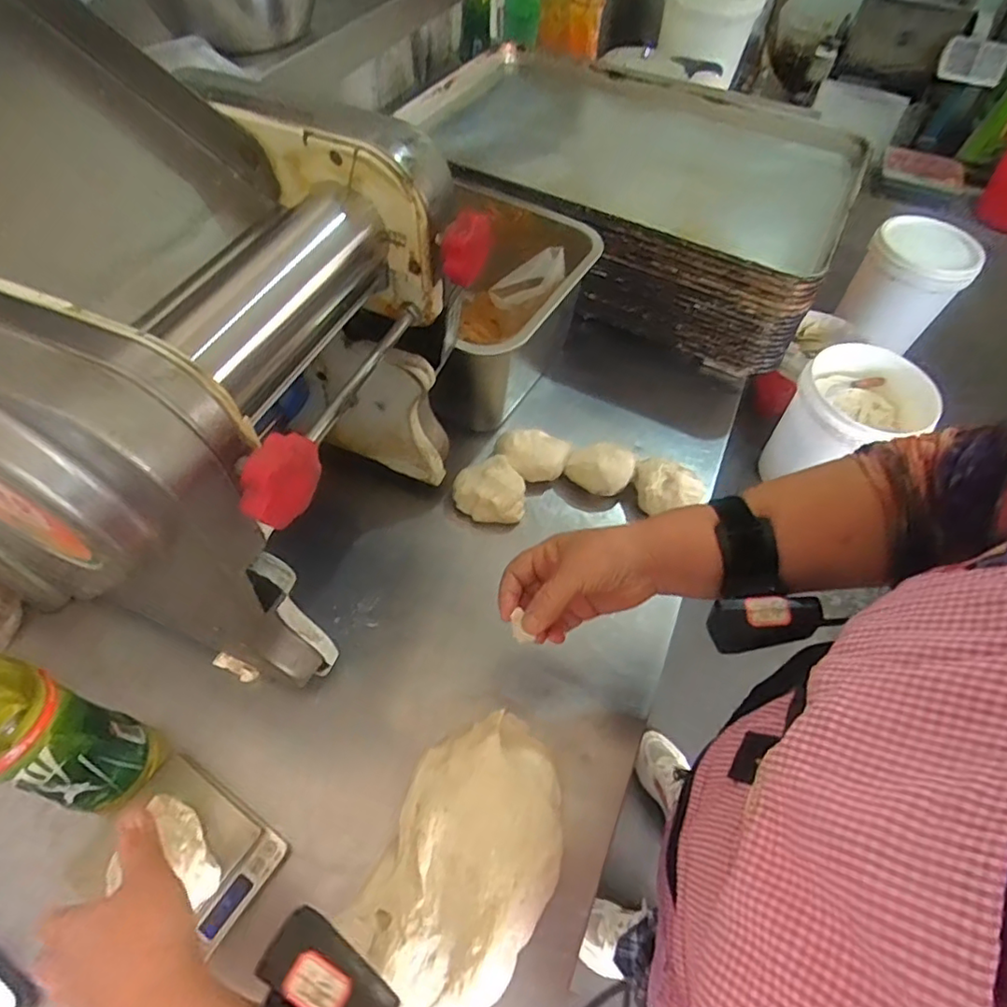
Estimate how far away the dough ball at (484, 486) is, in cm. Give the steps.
Endpoints: (452, 490), (526, 490)
True size ~ 7.9 cm
Apparent size = 526 - 452 = 74 px
Focal length ~ 590 px
Depth = focal length * true size / apparent size = 590 * 7.9 / 74 = 63.0 cm
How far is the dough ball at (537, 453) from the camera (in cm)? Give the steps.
Endpoints: (494, 450), (571, 450)
True size ~ 8.6 cm
Apparent size = 571 - 494 = 77 px
Depth = focal length * true size / apparent size = 590 * 8.6 / 77 = 65.9 cm
